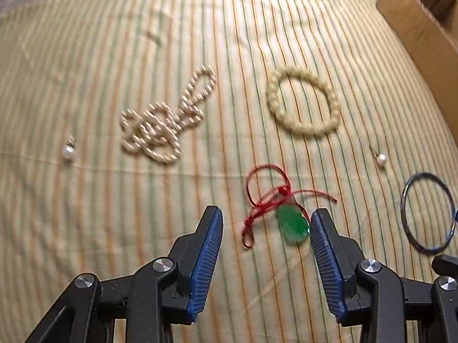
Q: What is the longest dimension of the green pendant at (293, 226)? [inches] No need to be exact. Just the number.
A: 1
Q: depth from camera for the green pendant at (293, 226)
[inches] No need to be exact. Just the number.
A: 6
